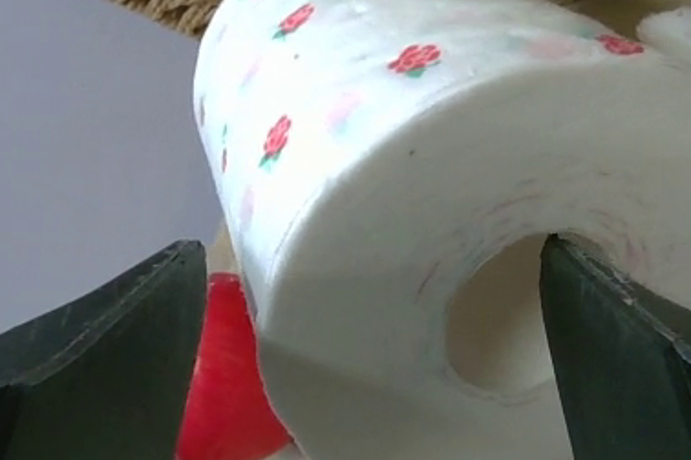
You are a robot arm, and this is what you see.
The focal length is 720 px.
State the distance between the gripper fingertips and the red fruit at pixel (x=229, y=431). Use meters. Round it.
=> 0.16
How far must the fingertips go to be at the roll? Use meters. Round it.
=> 0.05
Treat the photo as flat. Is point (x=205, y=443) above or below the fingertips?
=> below
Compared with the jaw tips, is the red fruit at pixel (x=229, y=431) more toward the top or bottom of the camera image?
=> bottom
